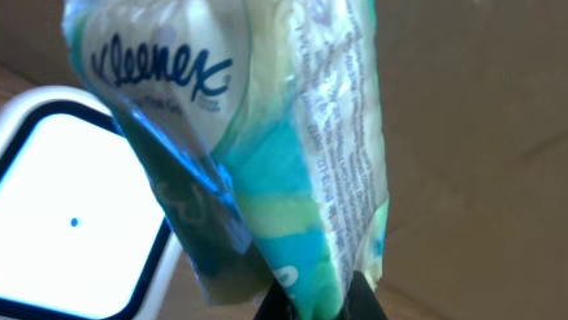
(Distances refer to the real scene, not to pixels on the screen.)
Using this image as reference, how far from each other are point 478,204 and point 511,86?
3.90 inches

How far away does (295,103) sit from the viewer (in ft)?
0.207

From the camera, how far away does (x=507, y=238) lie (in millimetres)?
295

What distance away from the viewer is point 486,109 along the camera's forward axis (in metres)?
0.221

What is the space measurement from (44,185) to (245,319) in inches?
6.01

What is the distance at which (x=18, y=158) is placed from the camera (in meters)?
0.176

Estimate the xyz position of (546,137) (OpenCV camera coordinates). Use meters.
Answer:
(0.150, -0.013, 0.223)

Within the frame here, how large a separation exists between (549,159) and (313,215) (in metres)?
0.224

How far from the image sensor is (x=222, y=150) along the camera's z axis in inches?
2.57

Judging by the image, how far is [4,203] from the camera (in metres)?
0.171

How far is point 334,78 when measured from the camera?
7.0 centimetres

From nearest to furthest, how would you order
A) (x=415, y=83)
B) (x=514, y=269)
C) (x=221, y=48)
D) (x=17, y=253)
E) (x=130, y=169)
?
1. (x=221, y=48)
2. (x=17, y=253)
3. (x=130, y=169)
4. (x=415, y=83)
5. (x=514, y=269)

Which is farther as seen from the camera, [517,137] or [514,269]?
[514,269]

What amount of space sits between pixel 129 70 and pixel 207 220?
0.110 ft

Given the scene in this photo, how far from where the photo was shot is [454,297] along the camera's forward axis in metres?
0.369

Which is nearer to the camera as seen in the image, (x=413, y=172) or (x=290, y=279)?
(x=290, y=279)

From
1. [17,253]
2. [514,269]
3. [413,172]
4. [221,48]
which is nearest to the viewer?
[221,48]

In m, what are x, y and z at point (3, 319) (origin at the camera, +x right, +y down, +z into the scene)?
(-0.098, 0.056, 0.164)

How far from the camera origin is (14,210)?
0.565ft

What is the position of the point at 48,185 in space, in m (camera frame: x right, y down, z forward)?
(-0.092, 0.010, 0.179)

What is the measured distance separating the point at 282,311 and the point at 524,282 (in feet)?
1.091
